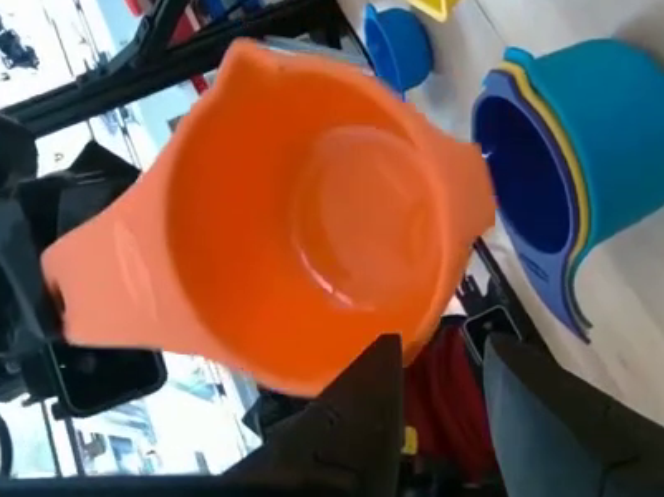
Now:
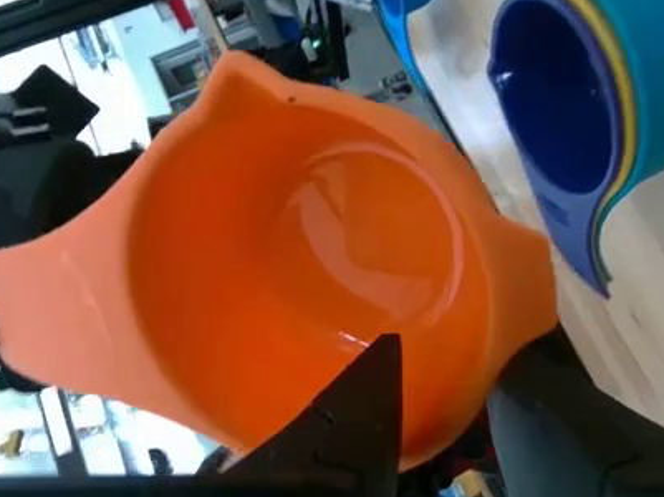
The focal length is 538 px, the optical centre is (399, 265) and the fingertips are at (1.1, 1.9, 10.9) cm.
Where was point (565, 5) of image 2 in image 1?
[523, 105]
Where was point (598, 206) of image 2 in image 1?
[567, 262]
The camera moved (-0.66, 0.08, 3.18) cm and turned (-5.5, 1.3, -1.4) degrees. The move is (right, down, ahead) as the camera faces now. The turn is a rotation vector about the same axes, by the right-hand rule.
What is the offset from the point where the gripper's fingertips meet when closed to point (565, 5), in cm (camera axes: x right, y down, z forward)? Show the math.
In image 1: (523, 105)
Lens distortion: small
With the camera's turn undone = (523, 105) rotated by (5.5, -1.3, 1.4) degrees = (519, 51)
Parallax in x = 519 - 565 = -46 px
Pixels from centre = 519 - 399 = 120 px
Depth = (focal length * move right - pixels from centre * move ahead) / parallax = (538 * (-0.66) - 120 * 3.18) / (-46) = (-355.08 - 381.6) / (-46) = -736.68 / (-46) = 16.0 cm
Right of the camera = (x - centre x) * depth / focal length = (565 - 399) * 16.0 / 538 = 4.9 cm
Down from the camera = (y - centre y) * depth / focal length = (5 - 265) * 16.0 / 538 = -7.7 cm
From the fingertips = (right, down, depth) - fingertips = (4.9, -7.7, 16.0) - (1.1, 1.9, 10.9) = (3.8, -9.6, 5.1) cm
Between the fingers? no
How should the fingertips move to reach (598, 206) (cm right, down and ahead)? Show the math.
In image 1: (567, 262)
Lens distortion: small
With the camera's turn undone = (567, 262) rotated by (5.5, -1.3, 1.4) degrees = (555, 214)
Parallax in x = 555 - 598 = -43 px
Pixels from centre = 555 - 399 = 156 px
Depth = (focal length * move right - pixels from centre * move ahead) / parallax = (538 * (-0.66) - 156 * 3.18) / (-43) = (-355.08 - 496.08) / (-43) = -851.16 / (-43) = 19.8 cm
Right of the camera = (x - centre x) * depth / focal length = (598 - 399) * 19.8 / 538 = 7.3 cm
Down from the camera = (y - centre y) * depth / focal length = (206 - 265) * 19.8 / 538 = -2.2 cm
From the fingertips = (right, down, depth) - fingertips = (7.3, -2.2, 19.8) - (1.1, 1.9, 10.9) = (6.2, -4.1, 8.9) cm
Between the fingers? no
